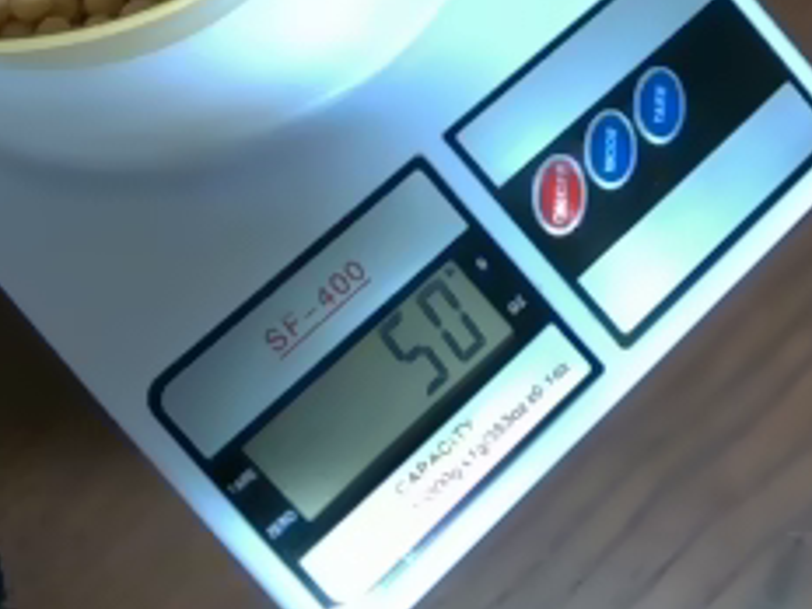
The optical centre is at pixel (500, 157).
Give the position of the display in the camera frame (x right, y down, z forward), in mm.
(-13, 35, 217)
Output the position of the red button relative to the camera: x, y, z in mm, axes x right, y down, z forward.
(11, 5, 228)
